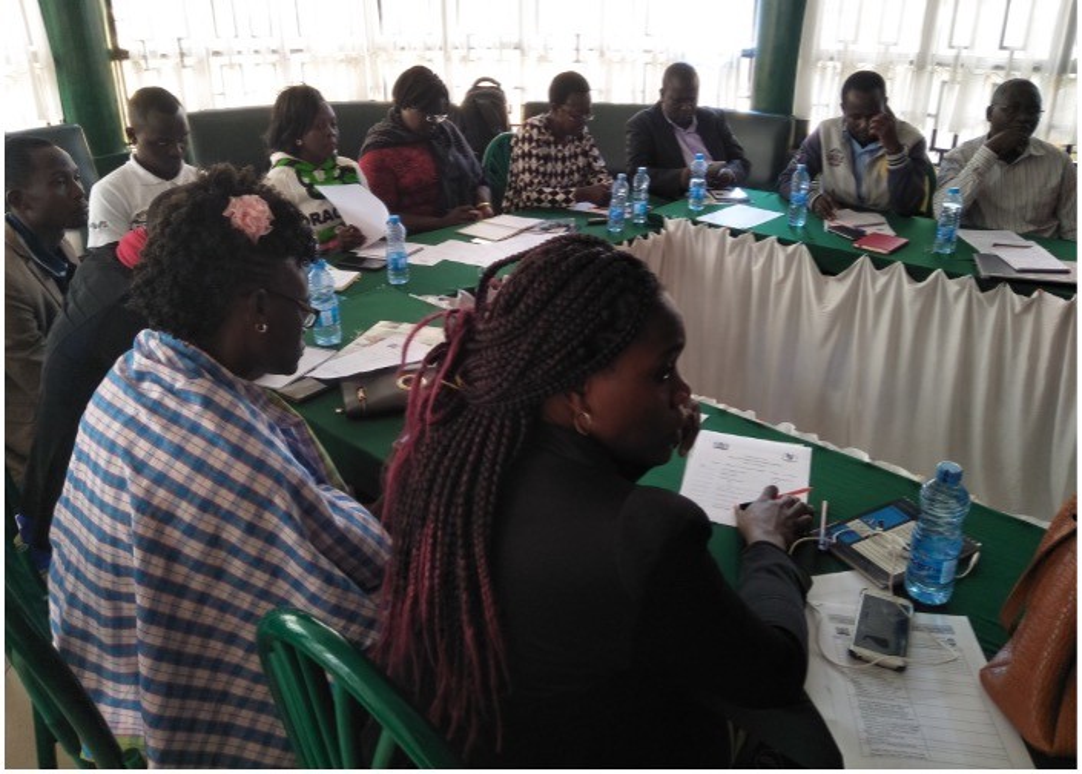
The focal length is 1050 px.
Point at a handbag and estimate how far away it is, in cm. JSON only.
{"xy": [1042, 642], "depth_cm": 112.9}
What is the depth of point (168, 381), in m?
1.364
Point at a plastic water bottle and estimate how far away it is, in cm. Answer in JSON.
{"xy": [938, 536], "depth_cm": 137.7}
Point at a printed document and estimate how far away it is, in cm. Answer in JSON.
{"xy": [909, 696], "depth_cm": 123.9}
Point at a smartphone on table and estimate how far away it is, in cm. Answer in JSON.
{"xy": [881, 628], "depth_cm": 131.5}
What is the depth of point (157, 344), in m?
1.403
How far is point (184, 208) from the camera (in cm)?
147.0
